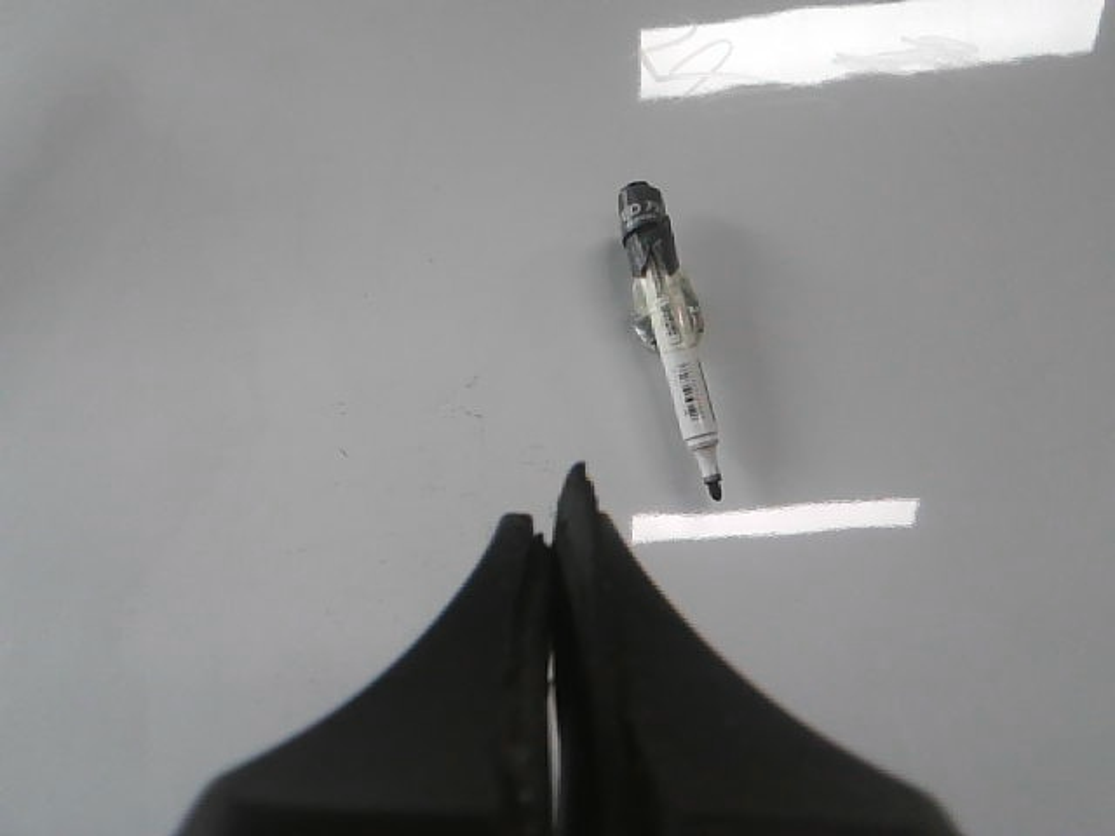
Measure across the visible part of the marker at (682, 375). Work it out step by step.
Actual span ≈ 13.6 cm
Edge pixels: (630, 183), (717, 501)
Span in the image = √((717 − 630)² + (501 − 183)²) = 330 px
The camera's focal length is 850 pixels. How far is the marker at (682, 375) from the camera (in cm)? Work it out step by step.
Distance from the camera = focal length × actual span ÷ span in the image = 850 × 13.6 ÷ 330 = 35.0 cm
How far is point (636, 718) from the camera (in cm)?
7.0
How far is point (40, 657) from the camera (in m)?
0.366
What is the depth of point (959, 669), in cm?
34.4
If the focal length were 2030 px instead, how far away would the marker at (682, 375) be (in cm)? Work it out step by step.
Distance from the camera = focal length × actual span ÷ span in the image = 2030 × 13.6 ÷ 330 = 83.7 cm
